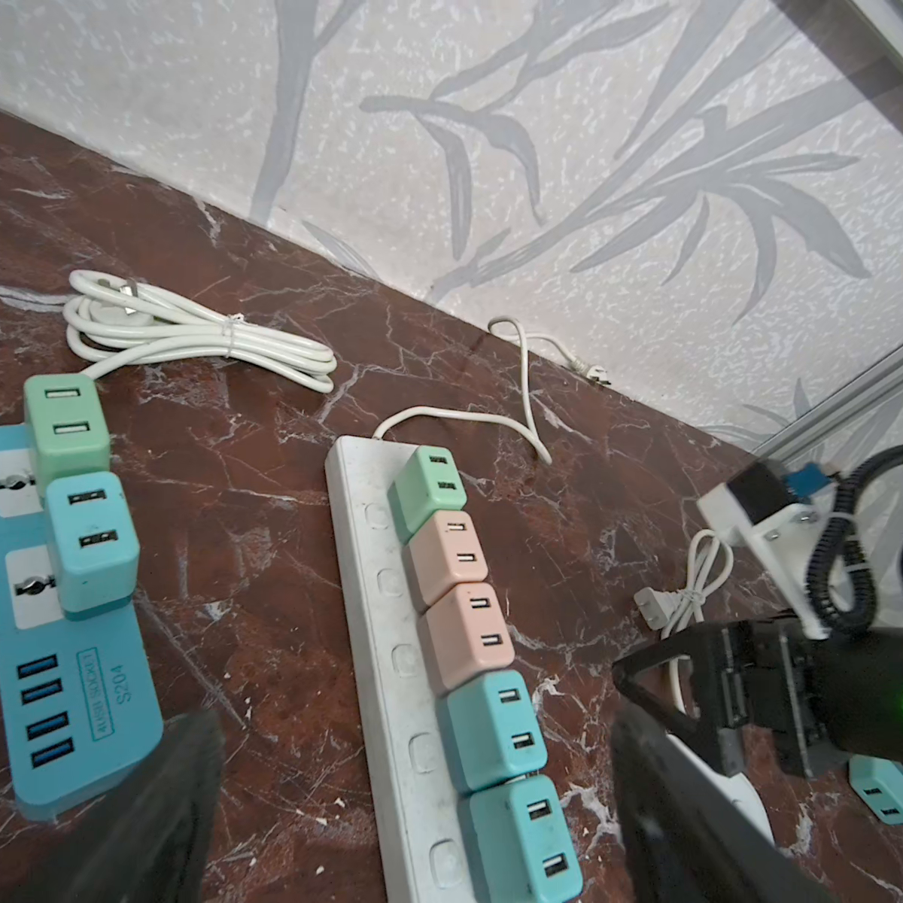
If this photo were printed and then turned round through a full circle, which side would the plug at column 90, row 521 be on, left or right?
Left

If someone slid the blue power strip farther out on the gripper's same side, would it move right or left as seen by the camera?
Left

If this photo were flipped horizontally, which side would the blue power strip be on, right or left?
Right

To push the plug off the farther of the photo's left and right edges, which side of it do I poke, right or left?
Left

